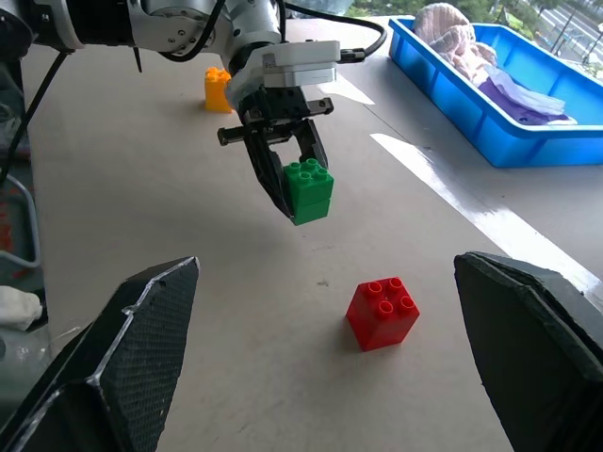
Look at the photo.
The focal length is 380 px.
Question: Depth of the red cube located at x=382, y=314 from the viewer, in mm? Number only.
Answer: 215

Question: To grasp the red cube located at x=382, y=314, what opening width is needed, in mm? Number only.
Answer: 43

